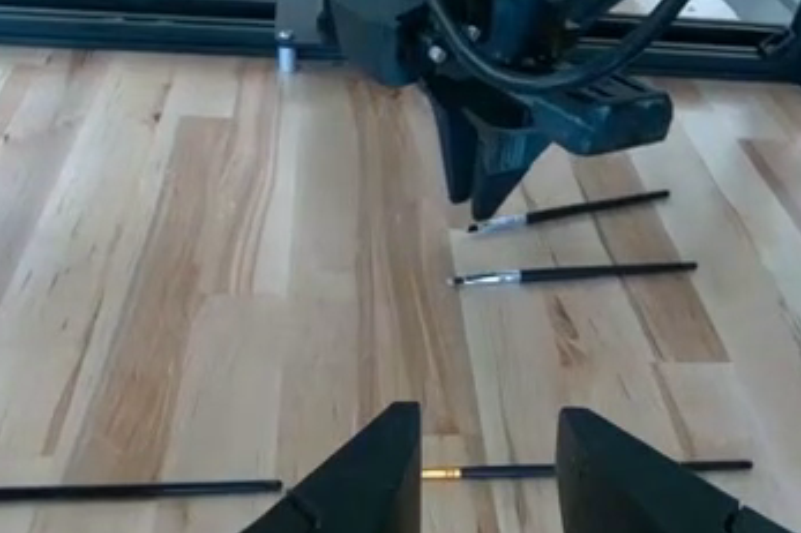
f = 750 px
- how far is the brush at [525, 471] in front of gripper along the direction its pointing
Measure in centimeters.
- 17.5 cm
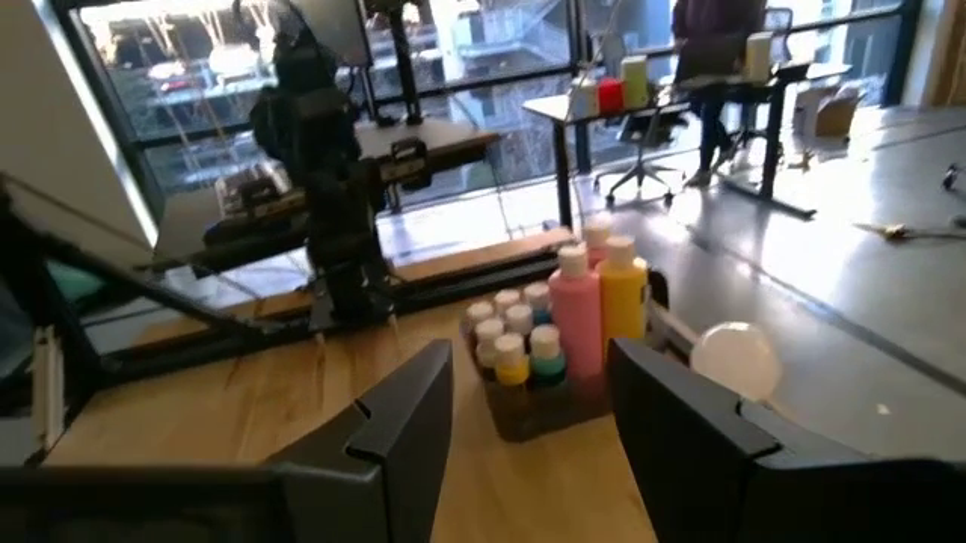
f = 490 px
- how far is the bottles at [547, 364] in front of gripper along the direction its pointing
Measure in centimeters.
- 30.6 cm
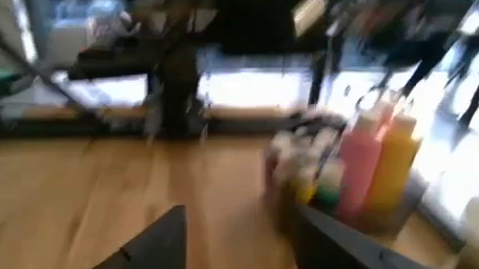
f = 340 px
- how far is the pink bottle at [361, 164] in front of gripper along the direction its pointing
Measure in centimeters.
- 30.1 cm
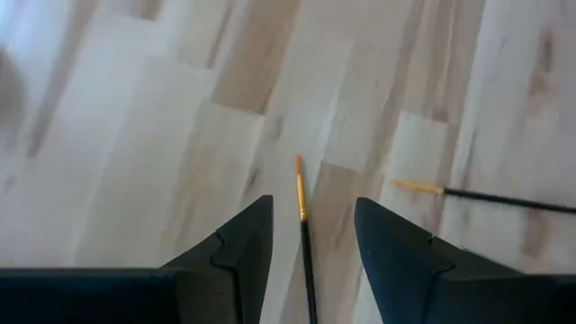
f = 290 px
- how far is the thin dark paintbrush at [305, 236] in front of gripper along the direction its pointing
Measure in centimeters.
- 6.5 cm
